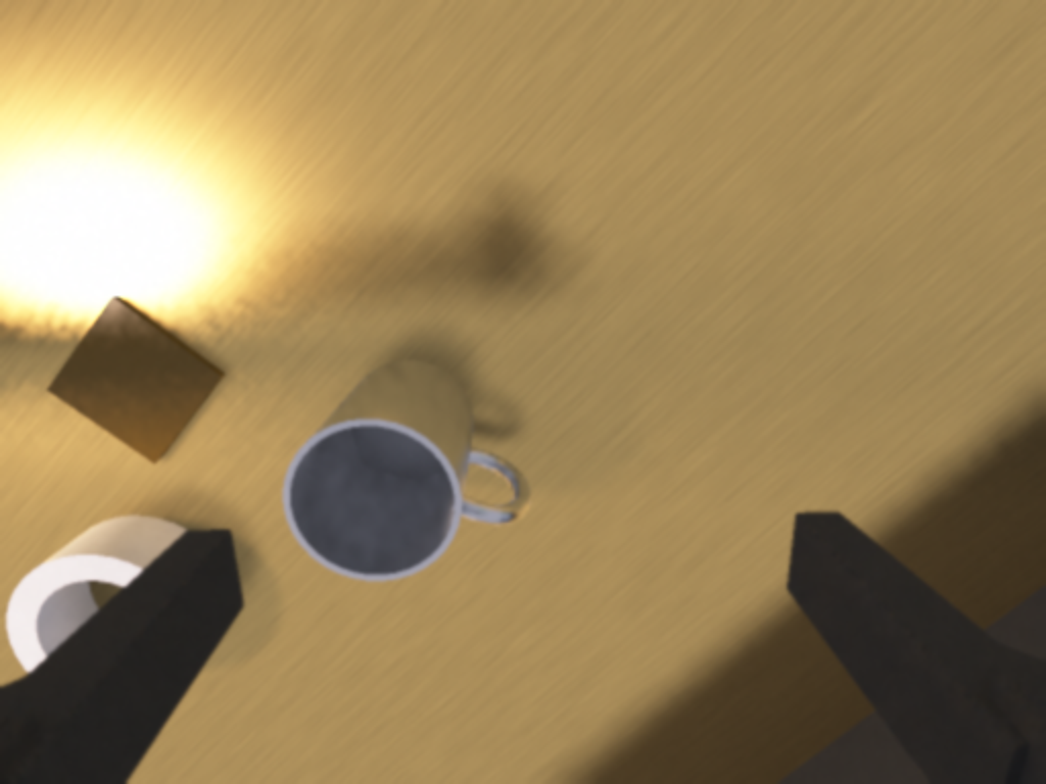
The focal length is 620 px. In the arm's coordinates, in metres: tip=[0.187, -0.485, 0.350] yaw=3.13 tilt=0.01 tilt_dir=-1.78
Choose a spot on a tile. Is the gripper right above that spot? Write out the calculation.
Tile: at (135, 378)
Going straight down, the gripper lands at: (509, 316)
Offset right in the image ~ -0.223 m
Offset up in the image ~ -0.031 m
Image right, in the arm's axes = (cos(yaw), sin(yaw)) = (cos(3.13), sin(3.13)) = (-1.000, 0.012)
Image up, in the arm's axes = (-sin(yaw), cos(yaw)) = (-0.012, -1.000)
Move = offset right * image right + offset up * image up = -0.223 * (-1.000, 0.012) + (-0.031) * (-0.012, -1.000) = (0.223, 0.028) m
Goal = tip + move = (0.187, -0.485) + (0.223, 0.028) = (0.410, -0.457) m
Distance to move = sqrt(0.223**2 + 0.028**2) = 0.225 m
Lined up (within 0.02 m)? 0.225 >= 0.02, so no
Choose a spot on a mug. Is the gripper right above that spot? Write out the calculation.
Mug: at (391, 478)
Going straight down, the gripper lands at: (509, 316)
Offset right in the image ~ -0.077 m
Offset up in the image ~ -0.099 m
Image right, in the arm's axes = (cos(yaw), sin(yaw)) = (cos(3.13), sin(3.13)) = (-1.000, 0.012)
Image up, in the arm's axes = (-sin(yaw), cos(yaw)) = (-0.012, -1.000)
Move = offset right * image right + offset up * image up = -0.077 * (-1.000, 0.012) + (-0.099) * (-0.012, -1.000) = (0.078, 0.098) m
Goal = tip + move = (0.187, -0.485) + (0.078, 0.098) = (0.265, -0.387) m
Distance to move = sqrt(0.078**2 + 0.098**2) = 0.125 m
Lined up (within 0.02 m)? 0.125 >= 0.02, so no
